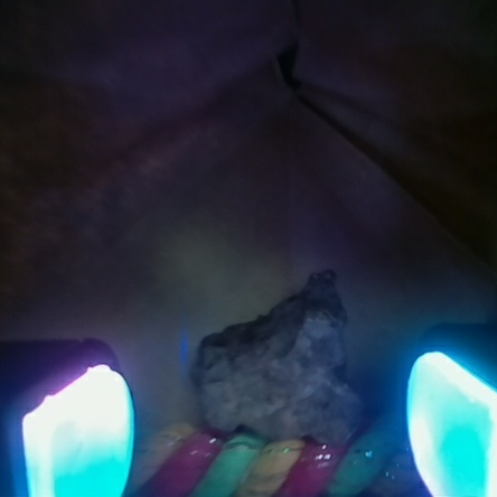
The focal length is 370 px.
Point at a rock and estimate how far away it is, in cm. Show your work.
Pixel: (269, 374)
Edges: (193, 380), (343, 355)
Apparent span = √((343 − 193)² + (380 − 355)²) = 152 px
True span ≈ 3.3 cm
Distance = focal length × true span ÷ apparent span = 370 × 3.3 ÷ 152 = 8.0 cm
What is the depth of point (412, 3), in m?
0.074
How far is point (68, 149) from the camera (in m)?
0.092
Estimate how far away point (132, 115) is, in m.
0.094
